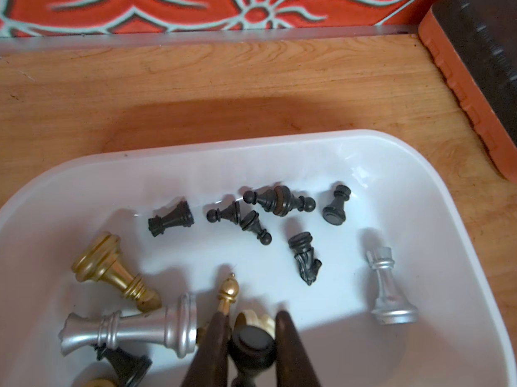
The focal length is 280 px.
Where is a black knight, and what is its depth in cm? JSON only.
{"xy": [304, 258], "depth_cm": 19.4}
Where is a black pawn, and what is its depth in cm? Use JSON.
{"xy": [252, 342], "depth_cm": 8.7}
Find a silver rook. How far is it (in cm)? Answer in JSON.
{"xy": [389, 289], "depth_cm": 19.0}
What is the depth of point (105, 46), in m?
0.246
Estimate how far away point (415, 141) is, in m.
0.265
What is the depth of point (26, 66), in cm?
21.8
